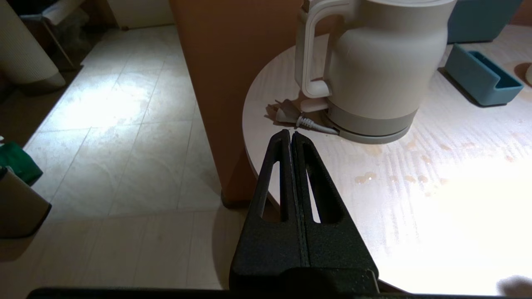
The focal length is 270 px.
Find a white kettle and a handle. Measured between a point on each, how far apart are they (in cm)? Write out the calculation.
White kettle: at (388, 36), depth ≈ 30.6 cm
Handle: at (309, 85), depth ≈ 37.7 cm
Gap in the image plane ≈ 8.7 cm
Depth gap = 37.7 − 30.6 = 7.1 cm
Straight-line distance = √(gap in the image plane² + depth gap²) = √(8.7² + 7.1²) = 11.2 cm
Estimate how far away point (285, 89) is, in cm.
50.6
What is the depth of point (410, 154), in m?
0.395
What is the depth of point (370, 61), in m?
0.327
